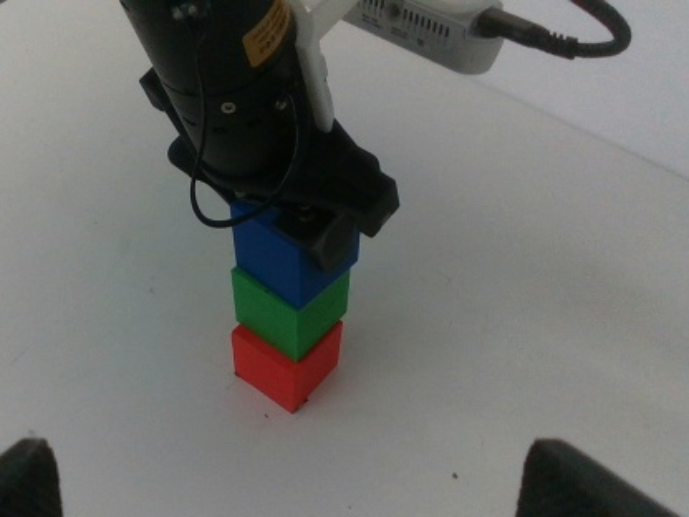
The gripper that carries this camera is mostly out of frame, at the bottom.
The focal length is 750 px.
Checking alignment with the green cube: does the arm go left or right?
Right.
